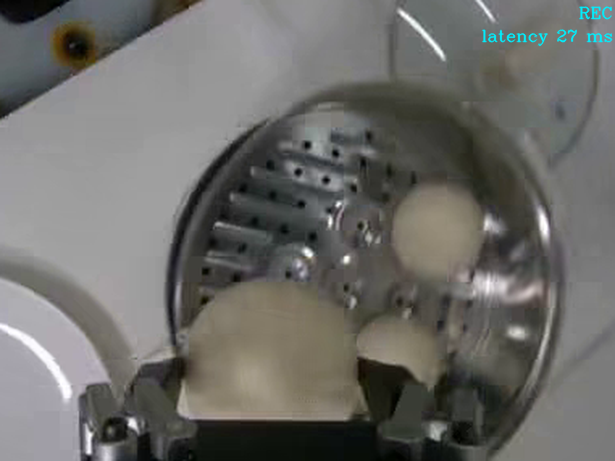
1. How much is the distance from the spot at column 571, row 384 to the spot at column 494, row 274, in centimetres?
31 centimetres
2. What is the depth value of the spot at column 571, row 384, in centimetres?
68 centimetres
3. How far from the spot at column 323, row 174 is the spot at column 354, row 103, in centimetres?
6 centimetres
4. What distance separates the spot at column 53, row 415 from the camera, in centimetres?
49 centimetres
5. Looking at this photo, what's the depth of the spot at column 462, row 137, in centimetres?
42 centimetres
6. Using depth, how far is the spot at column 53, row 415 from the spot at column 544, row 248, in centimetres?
46 centimetres
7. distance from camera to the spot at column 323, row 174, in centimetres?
43 centimetres
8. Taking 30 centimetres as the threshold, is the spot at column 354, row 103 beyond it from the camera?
yep
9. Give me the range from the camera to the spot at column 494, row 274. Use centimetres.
47 centimetres
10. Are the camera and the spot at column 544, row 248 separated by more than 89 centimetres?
nope
